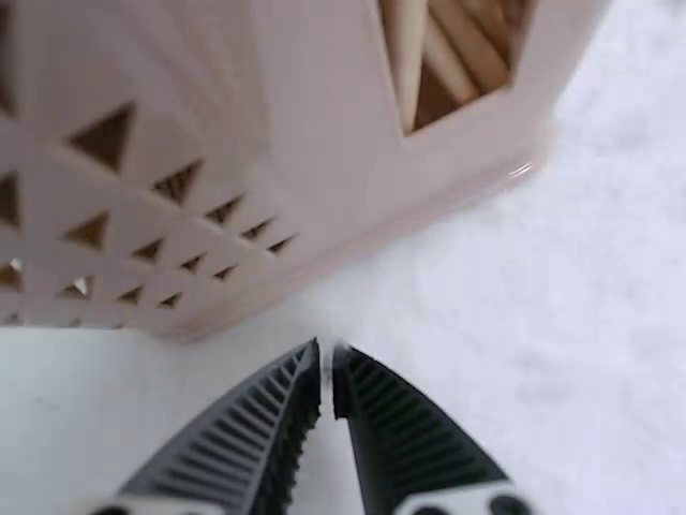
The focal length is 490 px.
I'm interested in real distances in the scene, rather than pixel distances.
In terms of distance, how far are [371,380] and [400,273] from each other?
0.180ft

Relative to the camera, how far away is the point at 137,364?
0.162m

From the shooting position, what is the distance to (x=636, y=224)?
0.147 metres

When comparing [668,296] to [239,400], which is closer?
[239,400]

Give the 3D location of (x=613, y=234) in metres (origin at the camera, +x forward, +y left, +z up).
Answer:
(0.148, -0.085, 0.005)

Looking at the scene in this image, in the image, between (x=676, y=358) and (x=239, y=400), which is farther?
(x=676, y=358)

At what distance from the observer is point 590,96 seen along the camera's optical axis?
0.156 meters

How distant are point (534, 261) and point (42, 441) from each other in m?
0.173

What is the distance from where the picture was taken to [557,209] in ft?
0.499

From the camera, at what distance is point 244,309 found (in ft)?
0.525

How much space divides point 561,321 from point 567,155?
52 mm

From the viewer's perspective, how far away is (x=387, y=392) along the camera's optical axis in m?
0.104

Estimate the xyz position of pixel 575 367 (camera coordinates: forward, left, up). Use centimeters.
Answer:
(14.4, -7.1, -3.4)

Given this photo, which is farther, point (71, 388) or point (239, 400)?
point (71, 388)

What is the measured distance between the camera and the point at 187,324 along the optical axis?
159 mm

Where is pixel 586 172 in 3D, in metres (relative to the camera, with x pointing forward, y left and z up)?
(0.153, -0.079, 0.025)

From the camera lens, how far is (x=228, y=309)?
0.520 ft

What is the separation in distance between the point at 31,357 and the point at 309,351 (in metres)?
0.110

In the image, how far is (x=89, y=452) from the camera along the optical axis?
0.161 meters

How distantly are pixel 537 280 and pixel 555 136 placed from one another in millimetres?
46
